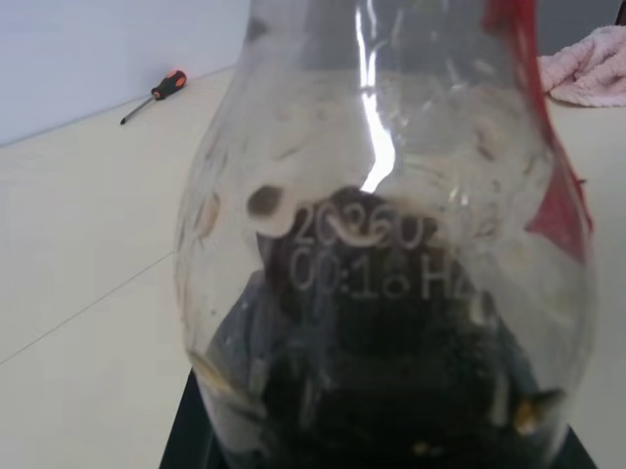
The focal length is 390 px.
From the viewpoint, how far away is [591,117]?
1.184 feet

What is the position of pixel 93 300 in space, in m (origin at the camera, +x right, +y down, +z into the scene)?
(-0.130, 0.037, 0.230)

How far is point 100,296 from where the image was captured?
0.233 m

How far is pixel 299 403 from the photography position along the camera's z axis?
6.5cm

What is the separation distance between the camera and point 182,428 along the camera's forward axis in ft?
0.238

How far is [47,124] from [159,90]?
15.7 cm

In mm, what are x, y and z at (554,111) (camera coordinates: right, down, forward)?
(240, -125, 376)

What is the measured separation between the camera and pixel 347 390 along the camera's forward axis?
0.218ft

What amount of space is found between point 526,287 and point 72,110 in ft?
1.918

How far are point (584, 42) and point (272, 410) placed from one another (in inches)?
20.40

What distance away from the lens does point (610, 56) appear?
15.81 inches

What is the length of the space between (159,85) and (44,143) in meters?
0.190

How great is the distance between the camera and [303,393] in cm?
6.6

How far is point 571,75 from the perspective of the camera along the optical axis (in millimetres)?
406

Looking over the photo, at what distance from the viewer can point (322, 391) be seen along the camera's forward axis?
6.6 centimetres

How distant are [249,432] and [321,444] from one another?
13 millimetres

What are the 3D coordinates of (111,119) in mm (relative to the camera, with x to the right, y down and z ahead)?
(-270, -161, 518)
